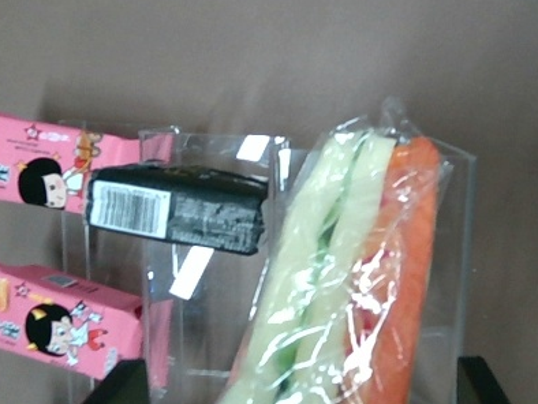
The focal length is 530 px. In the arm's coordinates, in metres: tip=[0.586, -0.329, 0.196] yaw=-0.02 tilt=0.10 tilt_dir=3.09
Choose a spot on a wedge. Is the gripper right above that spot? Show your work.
Wedge: pixel (336, 317)
Going straight down, the gripper lands at: (307, 362)
Gap right in the picture ≈ 0.010 m
Gap up in the picture ≈ 0.015 m
Picture right, in the arm's axes = (cos(yaw), sin(yaw)) = (cos(-0.02), sin(-0.02)) = (1.000, -0.020)
Picture up, in the arm's axes = (-sin(yaw), cos(yaw)) = (0.020, 1.000)
Move = gap right * picture right + gap up * picture up = 0.010 * (1.000, -0.020) + 0.015 * (0.020, 1.000) = (0.010, 0.015) m
Goal = tip + move = (0.586, -0.329) + (0.010, 0.015) = (0.596, -0.314) m
Distance to move = sqrt(0.010^2 + 0.015^2) = 0.018 m
Lined up (within 0.02 m)? 0.018 < 0.02, so yes
